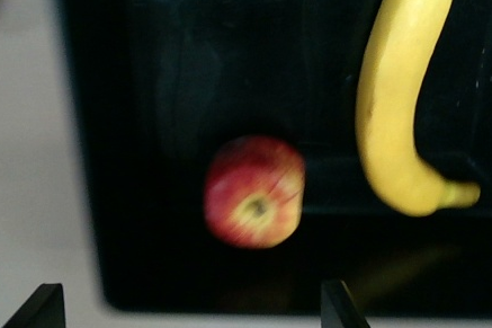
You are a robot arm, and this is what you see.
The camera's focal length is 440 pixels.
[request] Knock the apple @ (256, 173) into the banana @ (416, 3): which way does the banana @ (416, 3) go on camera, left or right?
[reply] right
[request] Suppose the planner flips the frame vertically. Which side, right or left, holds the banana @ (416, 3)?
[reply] right
